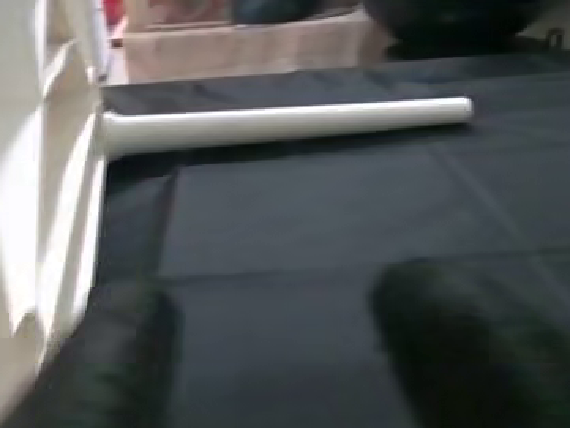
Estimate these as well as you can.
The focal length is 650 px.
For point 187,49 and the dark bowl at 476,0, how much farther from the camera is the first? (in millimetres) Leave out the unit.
278
